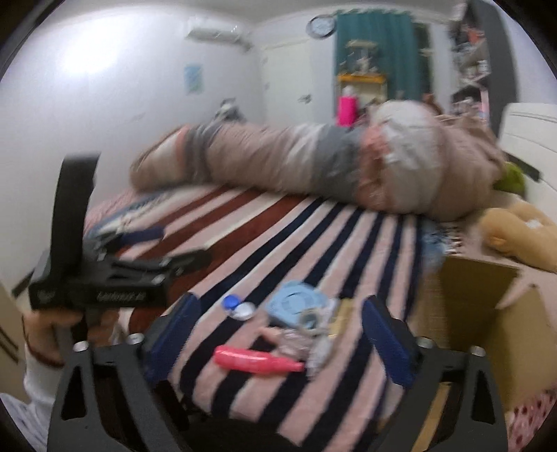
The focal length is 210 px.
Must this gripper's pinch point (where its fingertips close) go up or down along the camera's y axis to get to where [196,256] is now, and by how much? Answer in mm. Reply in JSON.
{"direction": "up", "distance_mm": 20}

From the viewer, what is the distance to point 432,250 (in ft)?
1.48

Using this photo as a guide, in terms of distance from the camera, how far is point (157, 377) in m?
0.07

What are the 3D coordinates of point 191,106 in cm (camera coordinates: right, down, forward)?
(-107.6, -162.9, 216.2)

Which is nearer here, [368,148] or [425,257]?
[425,257]

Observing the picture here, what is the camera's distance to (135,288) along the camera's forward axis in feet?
0.36

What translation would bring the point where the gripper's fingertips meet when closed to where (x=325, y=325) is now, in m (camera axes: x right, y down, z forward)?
(0.067, 0.090, 0.154)

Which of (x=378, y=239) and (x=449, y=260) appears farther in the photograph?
(x=378, y=239)

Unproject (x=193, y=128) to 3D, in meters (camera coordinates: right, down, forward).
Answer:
(-0.358, -0.461, 0.771)

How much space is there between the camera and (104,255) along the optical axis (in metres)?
0.14

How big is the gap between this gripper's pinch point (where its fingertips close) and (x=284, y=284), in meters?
0.28

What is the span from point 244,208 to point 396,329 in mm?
632

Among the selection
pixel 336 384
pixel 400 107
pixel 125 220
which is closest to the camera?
pixel 336 384

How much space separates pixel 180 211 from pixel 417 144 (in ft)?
2.51

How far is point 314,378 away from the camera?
0.24 meters

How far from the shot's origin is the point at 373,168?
1.870 feet

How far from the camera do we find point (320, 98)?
2.65 m

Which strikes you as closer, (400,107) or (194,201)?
(400,107)

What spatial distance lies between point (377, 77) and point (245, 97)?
6.442 feet

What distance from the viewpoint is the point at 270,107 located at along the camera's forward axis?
311.7 cm

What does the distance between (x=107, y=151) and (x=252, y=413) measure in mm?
2405

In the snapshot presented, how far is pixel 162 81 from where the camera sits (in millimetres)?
1691

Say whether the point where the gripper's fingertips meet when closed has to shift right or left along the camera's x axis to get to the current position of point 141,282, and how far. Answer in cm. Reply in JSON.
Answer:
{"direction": "left", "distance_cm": 8.8}

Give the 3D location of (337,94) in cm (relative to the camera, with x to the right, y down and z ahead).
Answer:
(78.5, -188.5, 230.1)

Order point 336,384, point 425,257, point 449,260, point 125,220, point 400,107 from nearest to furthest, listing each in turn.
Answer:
point 449,260 < point 336,384 < point 425,257 < point 400,107 < point 125,220

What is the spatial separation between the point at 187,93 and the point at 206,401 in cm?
287.2

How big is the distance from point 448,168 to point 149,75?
2695mm
